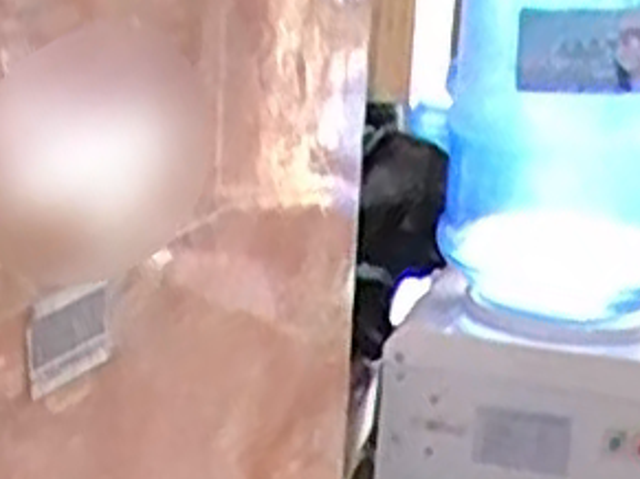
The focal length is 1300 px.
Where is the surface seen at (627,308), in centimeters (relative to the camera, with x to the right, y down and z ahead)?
(29.6, 6.7, 126.8)

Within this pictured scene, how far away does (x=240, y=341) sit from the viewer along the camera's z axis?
2.233 ft

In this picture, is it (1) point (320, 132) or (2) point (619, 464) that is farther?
(2) point (619, 464)

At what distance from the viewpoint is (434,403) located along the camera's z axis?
49.76 inches

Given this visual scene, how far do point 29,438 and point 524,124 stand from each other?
0.90 meters

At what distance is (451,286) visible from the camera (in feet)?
4.47

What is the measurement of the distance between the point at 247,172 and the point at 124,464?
158mm

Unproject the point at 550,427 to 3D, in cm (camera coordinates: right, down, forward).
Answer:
(21.8, 17.8, 124.3)

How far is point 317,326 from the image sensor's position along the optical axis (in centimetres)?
78.5

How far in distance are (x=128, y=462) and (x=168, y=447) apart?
41 mm

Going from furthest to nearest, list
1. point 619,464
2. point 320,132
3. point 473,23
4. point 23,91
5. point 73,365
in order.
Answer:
point 473,23 > point 619,464 > point 320,132 > point 73,365 > point 23,91

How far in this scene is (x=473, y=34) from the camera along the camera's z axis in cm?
135.0

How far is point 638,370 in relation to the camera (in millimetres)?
1242

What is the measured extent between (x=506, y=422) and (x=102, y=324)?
0.77 metres

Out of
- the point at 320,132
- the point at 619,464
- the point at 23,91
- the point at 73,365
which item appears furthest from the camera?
the point at 619,464

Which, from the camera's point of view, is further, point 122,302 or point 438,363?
point 438,363

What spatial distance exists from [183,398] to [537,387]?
0.69 m

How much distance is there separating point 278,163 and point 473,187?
0.65 meters

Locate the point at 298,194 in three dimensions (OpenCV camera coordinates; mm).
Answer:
(-12, -25, 724)

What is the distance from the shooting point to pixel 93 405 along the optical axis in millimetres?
546

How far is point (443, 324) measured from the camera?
1.32m

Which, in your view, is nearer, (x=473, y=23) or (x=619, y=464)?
(x=619, y=464)

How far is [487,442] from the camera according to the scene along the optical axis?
4.107 feet
